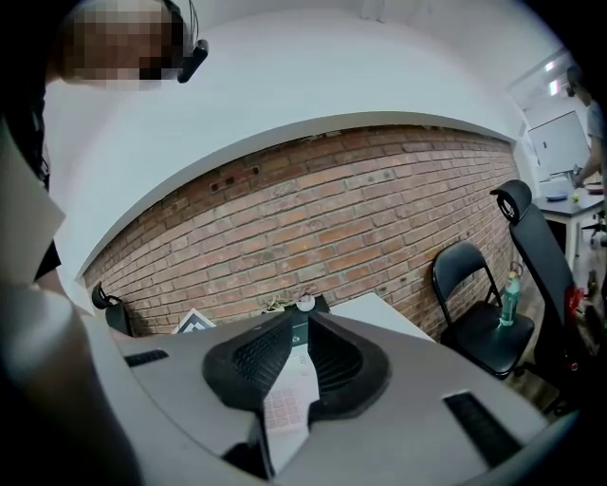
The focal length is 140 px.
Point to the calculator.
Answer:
(284, 405)

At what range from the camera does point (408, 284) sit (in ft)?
1.82

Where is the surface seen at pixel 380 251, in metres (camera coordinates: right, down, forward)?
(0.323, 0.044, 0.553)

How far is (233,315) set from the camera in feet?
1.83

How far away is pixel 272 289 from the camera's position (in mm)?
556

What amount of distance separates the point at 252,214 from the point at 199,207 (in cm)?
26.1

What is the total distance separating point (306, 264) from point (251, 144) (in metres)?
0.49

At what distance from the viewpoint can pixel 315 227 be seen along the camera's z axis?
1.804ft

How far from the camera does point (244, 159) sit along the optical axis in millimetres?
542

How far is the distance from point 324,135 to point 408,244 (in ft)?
1.98

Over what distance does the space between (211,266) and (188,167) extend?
1.338 feet

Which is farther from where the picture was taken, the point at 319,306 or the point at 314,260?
the point at 314,260

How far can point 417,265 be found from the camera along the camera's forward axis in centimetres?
55.4

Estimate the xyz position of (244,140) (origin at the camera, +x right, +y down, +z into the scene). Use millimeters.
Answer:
(-199, -338, 410)

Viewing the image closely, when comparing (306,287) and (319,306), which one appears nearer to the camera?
(319,306)

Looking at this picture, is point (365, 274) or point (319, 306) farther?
point (365, 274)

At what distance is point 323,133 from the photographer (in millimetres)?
537

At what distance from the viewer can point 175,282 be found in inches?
21.90
